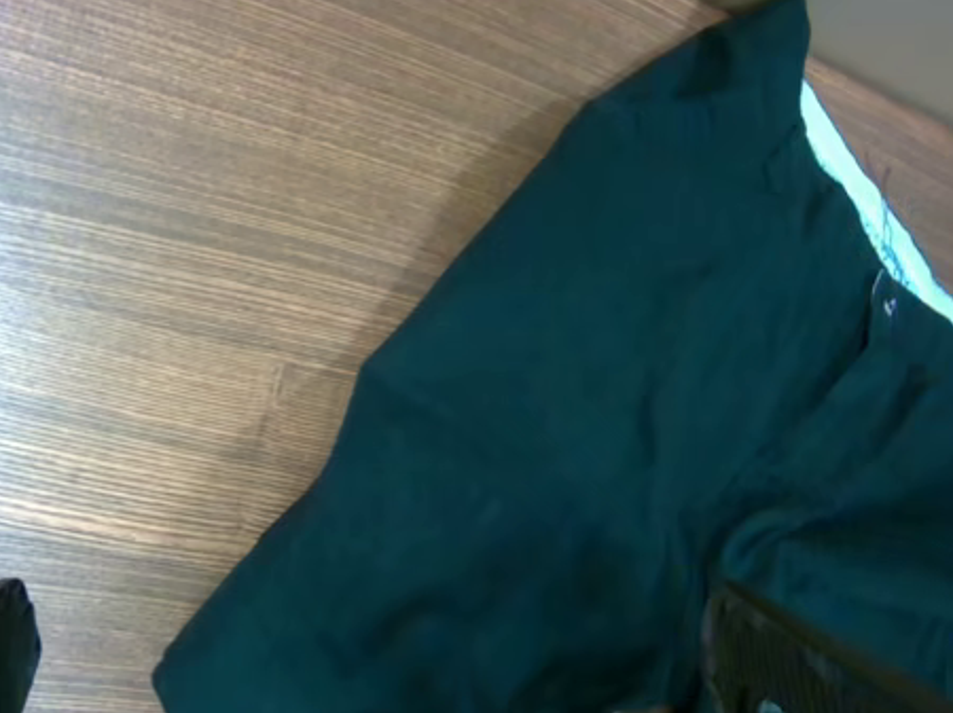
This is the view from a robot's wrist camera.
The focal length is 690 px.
**The black fabric seen at column 672, row 409 sits on which side of the fingers, left or right?**
right

**Along the approach direction, how far must the gripper still advance to reach the black fabric seen at column 672, row 409? Round it. Spell it out.**
ten inches

